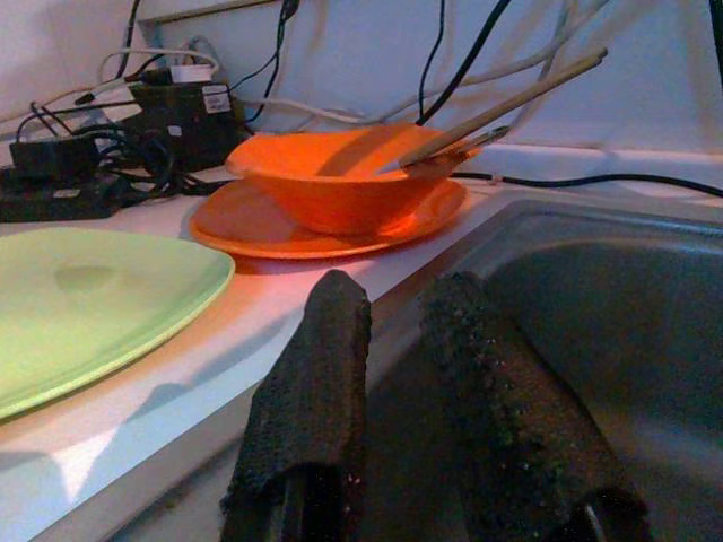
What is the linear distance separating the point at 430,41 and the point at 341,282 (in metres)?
0.419

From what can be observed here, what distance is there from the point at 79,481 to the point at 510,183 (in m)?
0.401

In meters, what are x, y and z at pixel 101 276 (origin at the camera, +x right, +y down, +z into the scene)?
(-0.168, 0.008, 0.291)

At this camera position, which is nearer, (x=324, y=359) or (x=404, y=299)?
(x=324, y=359)

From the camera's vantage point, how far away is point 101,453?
0.163 metres

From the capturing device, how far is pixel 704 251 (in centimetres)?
30.0

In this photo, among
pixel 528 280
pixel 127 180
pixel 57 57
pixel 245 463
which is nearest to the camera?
pixel 245 463

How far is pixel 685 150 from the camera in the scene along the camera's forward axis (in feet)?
1.210

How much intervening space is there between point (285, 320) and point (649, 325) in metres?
0.259

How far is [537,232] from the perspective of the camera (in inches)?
13.27

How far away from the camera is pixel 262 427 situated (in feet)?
0.209

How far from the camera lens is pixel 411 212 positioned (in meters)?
0.337

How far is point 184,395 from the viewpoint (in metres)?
0.189

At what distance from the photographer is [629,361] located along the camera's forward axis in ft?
1.089

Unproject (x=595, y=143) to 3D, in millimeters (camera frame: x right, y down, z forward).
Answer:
(211, -108, 405)

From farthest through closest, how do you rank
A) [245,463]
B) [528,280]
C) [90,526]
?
[528,280] > [90,526] > [245,463]

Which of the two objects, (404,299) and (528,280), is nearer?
(404,299)

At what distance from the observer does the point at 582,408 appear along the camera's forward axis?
6.4 centimetres

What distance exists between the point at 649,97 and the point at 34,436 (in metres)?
0.455

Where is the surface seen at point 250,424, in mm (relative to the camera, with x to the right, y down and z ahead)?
(-17, 24, 68)

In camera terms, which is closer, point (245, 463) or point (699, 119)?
point (245, 463)

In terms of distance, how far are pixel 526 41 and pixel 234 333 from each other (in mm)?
352

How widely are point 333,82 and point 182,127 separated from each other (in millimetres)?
204
